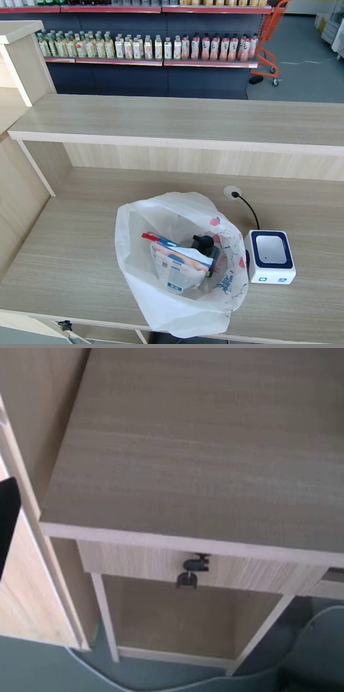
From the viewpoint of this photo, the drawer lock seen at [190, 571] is 48 cm away.
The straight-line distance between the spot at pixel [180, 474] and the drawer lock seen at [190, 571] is 11 cm.
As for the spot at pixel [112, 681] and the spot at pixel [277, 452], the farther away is the spot at pixel [112, 681].
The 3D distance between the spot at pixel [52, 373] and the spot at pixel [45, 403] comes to 4 cm.
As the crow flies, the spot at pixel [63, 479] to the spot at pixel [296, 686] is 85 cm.
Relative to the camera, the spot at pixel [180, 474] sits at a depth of 48 cm.
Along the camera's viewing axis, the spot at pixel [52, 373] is 49 cm out.
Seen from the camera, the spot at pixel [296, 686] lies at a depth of 106 cm.
